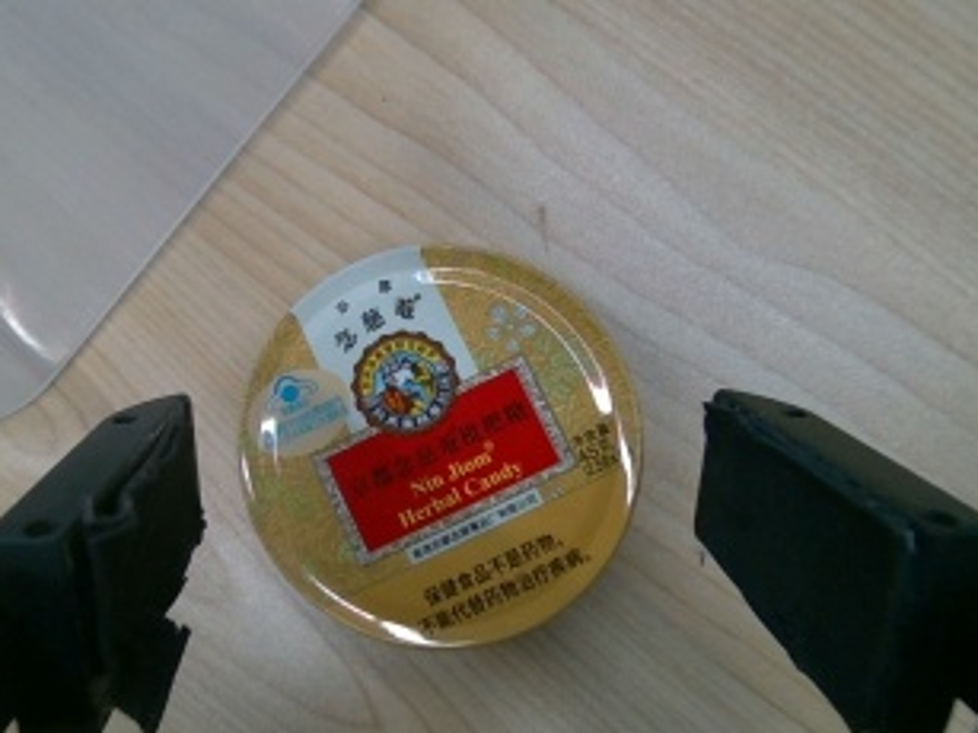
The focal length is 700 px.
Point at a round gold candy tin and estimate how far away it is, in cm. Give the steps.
Location: (441, 428)
Edges: (243, 447), (638, 447)
Size in the image = 638 − 243 = 395 px
True size ≈ 6.8 cm
Distance = focal length × true size / size in the image = 700 × 6.8 / 395 = 12.1 cm
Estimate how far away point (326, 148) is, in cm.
15.0
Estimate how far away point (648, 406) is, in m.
0.138
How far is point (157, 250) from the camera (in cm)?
14.9
